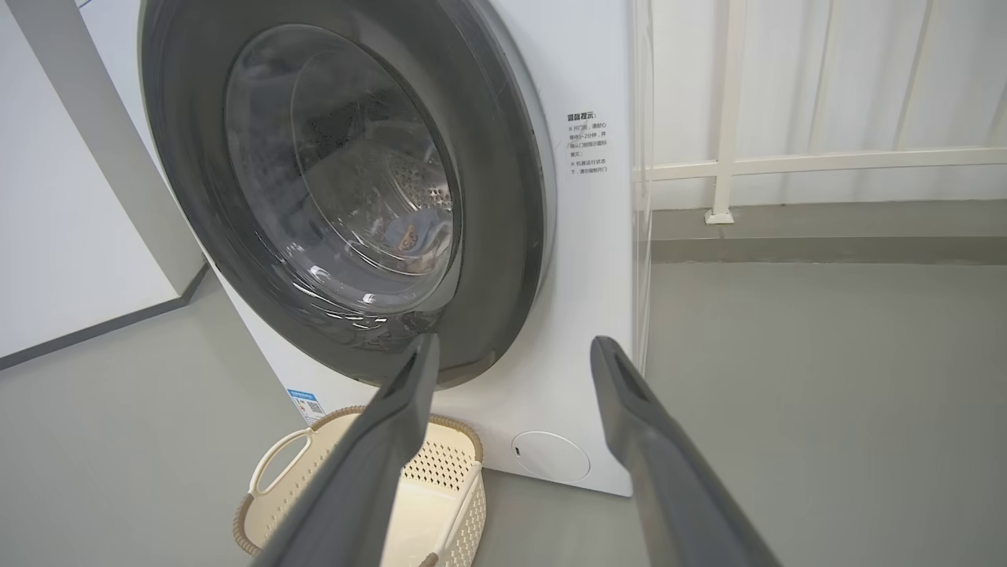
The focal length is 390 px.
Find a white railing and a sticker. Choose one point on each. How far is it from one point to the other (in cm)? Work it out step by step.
White railing: at (725, 168), depth: about 94.8 cm
Sticker: at (585, 127), depth: about 29.0 cm
Offset in the image plane: about 52.3 cm
Depth offset = 94.8 - 29.0 = 65.8 cm
Total distance = sqrt(offset in the image plane^2 + depth offset^2) = sqrt(52.3^2 + 65.8^2) = 84.1 cm
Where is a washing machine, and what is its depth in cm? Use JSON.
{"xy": [344, 190], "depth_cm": 50.8}
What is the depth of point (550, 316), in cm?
38.6
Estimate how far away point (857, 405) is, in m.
0.563
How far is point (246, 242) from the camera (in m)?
0.475
